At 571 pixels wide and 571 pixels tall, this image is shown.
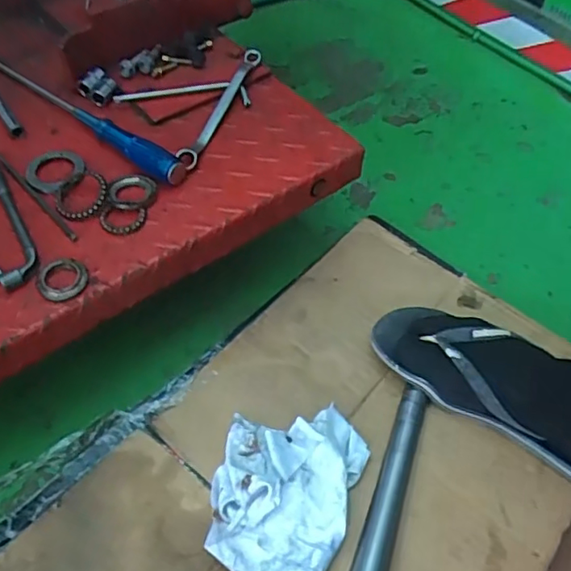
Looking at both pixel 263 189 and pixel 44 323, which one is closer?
pixel 44 323

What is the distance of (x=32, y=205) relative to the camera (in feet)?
1.705

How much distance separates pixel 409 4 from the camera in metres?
1.032

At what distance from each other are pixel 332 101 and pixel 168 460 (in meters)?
0.585

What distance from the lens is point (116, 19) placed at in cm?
64.8

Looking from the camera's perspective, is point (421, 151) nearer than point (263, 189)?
No

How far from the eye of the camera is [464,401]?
0.547m

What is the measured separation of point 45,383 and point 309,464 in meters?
0.267

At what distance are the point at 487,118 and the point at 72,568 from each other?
77.3 cm

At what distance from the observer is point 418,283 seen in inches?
25.83

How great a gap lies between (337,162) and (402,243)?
0.161 m

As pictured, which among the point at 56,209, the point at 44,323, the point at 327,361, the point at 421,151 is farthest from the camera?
the point at 421,151

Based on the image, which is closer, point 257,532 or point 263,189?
point 257,532

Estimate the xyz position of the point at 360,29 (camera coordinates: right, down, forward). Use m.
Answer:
(0.136, -0.460, 1.041)

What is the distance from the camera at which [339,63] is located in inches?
35.92

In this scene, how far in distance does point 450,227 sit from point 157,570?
0.502m

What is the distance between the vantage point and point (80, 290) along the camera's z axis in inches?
18.27

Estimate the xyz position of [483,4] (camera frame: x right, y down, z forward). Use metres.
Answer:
(0.316, -0.449, 0.926)

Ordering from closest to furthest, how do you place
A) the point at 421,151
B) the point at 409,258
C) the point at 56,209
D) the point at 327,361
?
1. the point at 56,209
2. the point at 327,361
3. the point at 409,258
4. the point at 421,151

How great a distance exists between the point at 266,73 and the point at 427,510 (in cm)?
47.2

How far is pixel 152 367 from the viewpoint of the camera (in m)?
0.589

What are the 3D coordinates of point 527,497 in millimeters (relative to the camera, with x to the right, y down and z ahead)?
(217, 191, 522)

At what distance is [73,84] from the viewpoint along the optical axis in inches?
23.92
